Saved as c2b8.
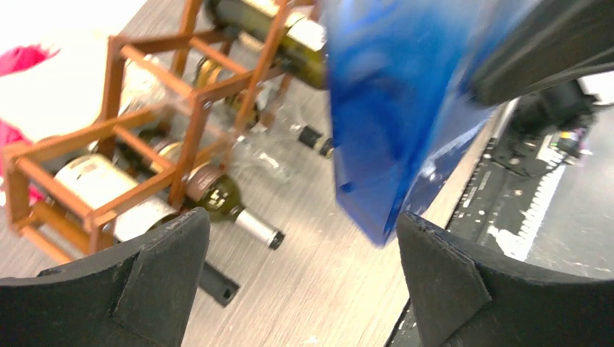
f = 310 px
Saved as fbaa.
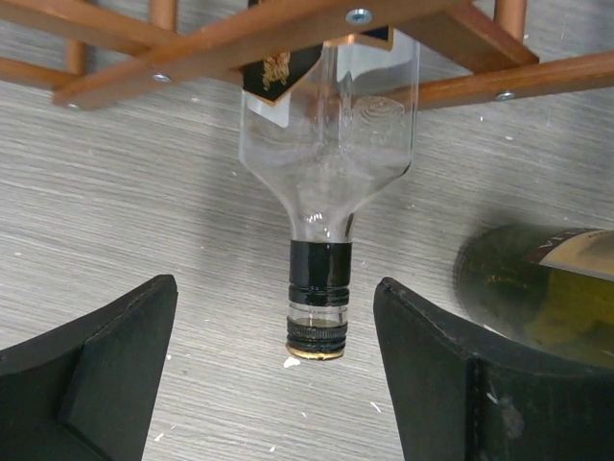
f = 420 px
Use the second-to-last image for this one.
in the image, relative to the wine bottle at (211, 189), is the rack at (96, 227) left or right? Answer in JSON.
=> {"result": "left"}
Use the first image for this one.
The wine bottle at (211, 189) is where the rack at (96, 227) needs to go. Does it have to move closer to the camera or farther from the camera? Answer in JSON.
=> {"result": "farther"}
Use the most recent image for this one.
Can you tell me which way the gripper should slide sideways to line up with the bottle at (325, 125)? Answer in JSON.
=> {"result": "right"}
